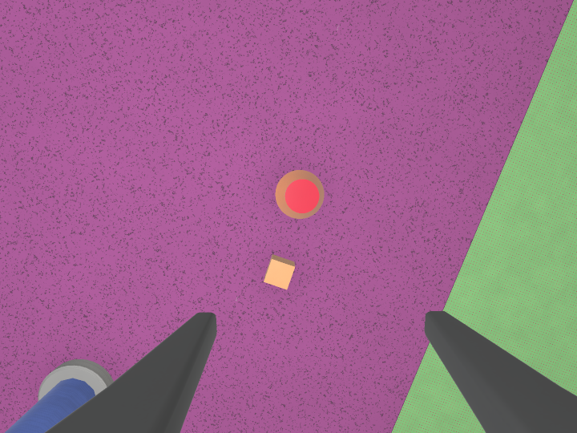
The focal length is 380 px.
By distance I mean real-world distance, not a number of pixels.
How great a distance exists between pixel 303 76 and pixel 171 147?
18.4cm

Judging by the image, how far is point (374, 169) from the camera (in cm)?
47.3

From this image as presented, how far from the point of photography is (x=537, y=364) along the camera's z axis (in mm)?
1209

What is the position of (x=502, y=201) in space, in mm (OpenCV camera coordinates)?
(658, -45, 1159)

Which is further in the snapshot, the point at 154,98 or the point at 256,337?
the point at 256,337

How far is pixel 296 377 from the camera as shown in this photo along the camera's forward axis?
496mm

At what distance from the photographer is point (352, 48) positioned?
1.507ft

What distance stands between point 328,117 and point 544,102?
3.298 ft

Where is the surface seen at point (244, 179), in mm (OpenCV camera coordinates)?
(-54, -47, 471)

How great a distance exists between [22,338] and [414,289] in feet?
1.670

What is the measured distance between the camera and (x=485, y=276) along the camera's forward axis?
118.0 cm

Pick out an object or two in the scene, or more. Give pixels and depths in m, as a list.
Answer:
- bottle (300, 194): 0.330 m
- cube (279, 272): 0.453 m

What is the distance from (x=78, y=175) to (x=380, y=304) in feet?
1.358

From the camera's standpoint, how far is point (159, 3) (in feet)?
1.478

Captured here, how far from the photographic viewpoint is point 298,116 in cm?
46.6

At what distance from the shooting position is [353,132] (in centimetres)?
46.9
